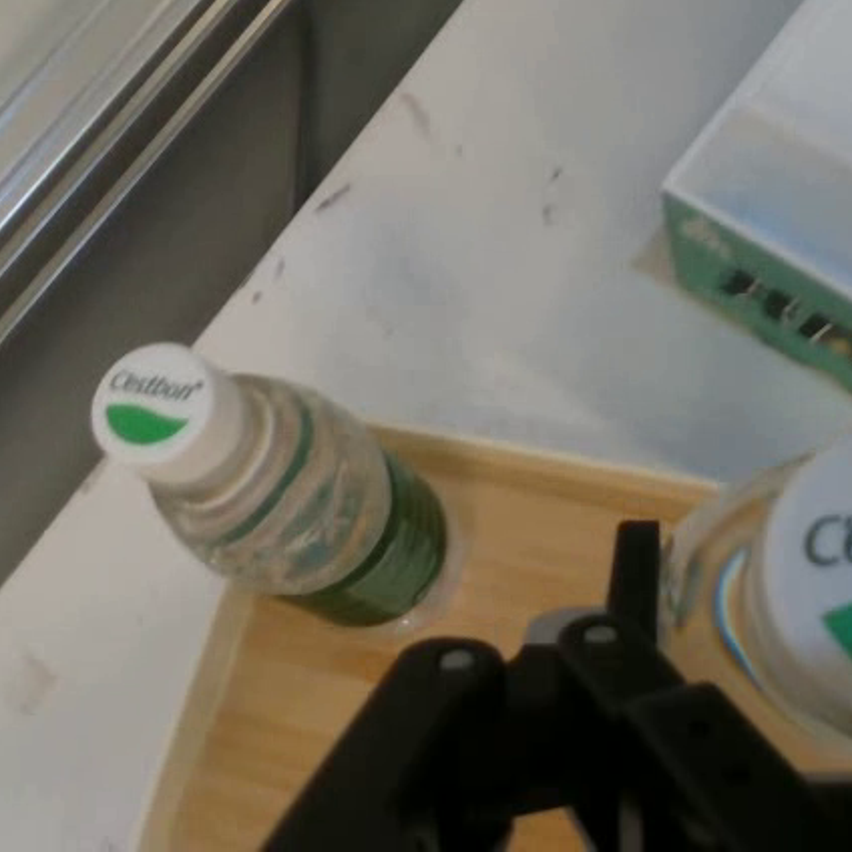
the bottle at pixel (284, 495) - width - 55 mm.
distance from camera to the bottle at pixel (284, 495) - 325 mm.
